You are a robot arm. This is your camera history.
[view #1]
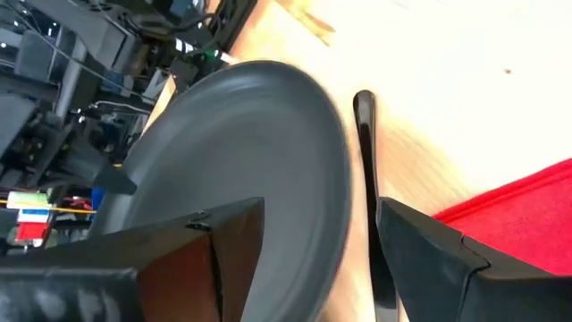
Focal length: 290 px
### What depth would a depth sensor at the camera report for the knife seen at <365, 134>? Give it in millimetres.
260

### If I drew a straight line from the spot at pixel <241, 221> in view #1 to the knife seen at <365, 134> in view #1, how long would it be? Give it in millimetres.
199

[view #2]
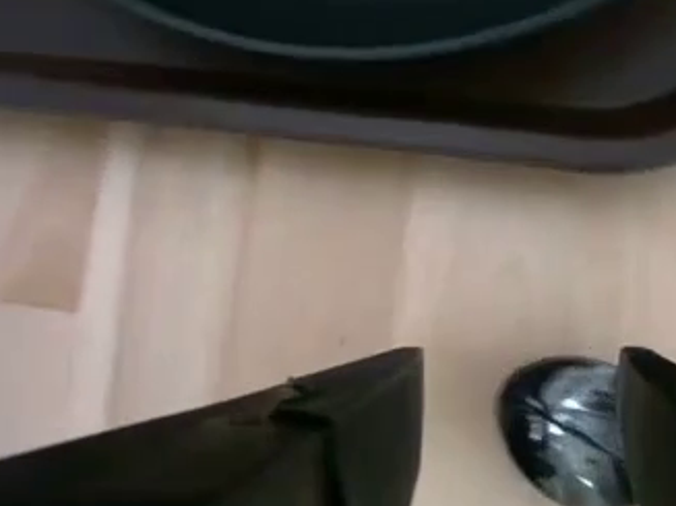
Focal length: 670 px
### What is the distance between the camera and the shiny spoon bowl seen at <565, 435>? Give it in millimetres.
156

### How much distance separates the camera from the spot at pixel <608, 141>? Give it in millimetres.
158

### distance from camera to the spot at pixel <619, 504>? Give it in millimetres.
161

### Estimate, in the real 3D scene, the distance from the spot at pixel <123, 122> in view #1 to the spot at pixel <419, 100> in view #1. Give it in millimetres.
3661

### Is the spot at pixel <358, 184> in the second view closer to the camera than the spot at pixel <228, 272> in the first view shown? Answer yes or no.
no

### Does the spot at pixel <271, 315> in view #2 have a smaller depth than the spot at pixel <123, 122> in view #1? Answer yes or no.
yes

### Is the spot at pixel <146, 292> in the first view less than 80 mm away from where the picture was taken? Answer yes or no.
yes

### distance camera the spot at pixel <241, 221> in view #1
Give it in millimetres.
84

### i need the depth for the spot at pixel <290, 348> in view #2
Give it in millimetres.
193

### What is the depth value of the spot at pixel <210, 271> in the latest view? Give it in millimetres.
201

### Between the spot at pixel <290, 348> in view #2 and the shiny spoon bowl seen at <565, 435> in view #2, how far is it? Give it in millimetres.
79

